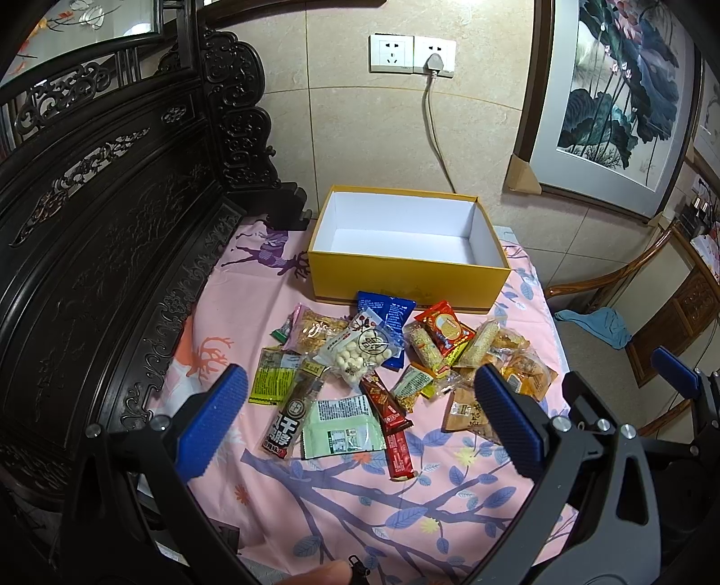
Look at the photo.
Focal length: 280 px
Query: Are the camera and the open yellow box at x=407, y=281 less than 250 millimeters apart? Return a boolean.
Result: False
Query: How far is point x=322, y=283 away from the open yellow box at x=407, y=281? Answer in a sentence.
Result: The distance is about 140 millimeters.
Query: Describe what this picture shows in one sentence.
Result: An open, empty yellow box with a white interior stands behind a pile of assorted packaged snacks on a pink patterned tablecloth, with gripper arms in the foreground, dark carved wooden furniture on the left and a framed flower painting on the right.
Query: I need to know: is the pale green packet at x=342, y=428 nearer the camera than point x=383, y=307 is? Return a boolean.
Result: True
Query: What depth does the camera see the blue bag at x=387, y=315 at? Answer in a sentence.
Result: I'd estimate 419 millimeters.
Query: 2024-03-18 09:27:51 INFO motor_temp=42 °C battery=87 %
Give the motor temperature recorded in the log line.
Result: 42 °C
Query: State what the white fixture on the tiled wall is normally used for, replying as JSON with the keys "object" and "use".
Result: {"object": "wall power socket", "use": "supplying electricity to plugged-in devices"}
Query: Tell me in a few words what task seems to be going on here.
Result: Packing snacks into a box
